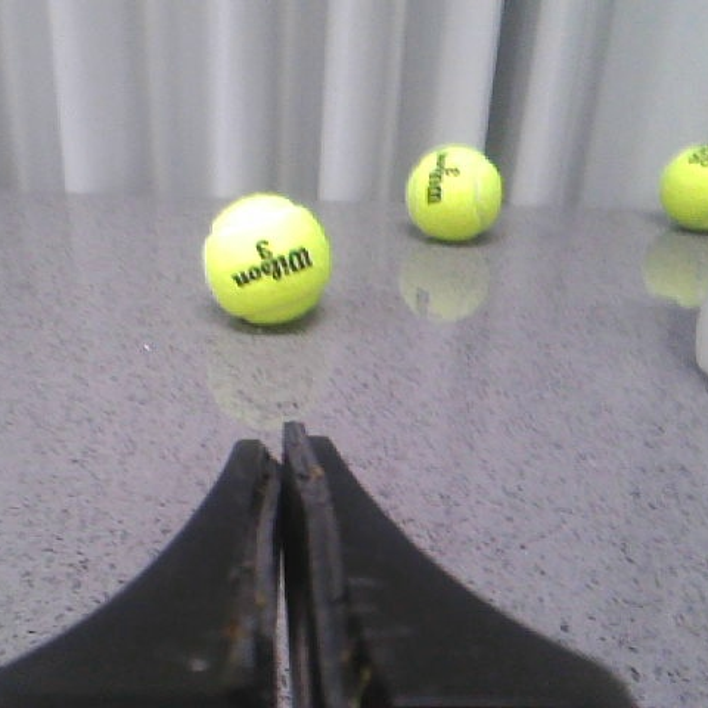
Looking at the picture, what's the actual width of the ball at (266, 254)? About 0.067 m
